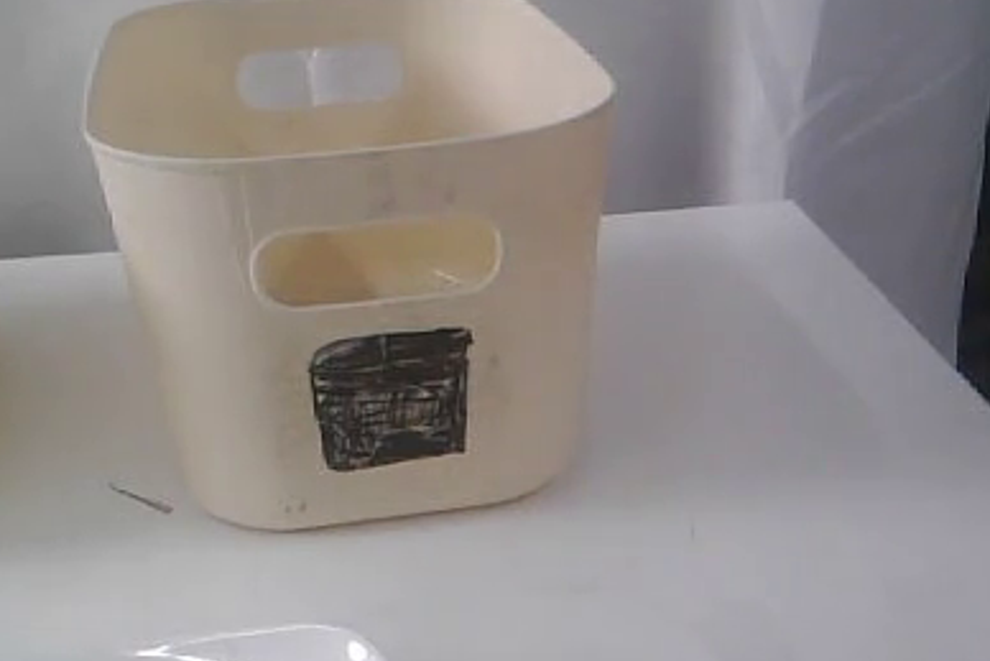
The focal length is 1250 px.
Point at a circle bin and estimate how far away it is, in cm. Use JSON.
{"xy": [363, 264], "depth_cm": 61.3}
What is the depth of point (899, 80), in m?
0.75
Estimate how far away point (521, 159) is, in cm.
37.5
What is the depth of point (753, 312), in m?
0.59
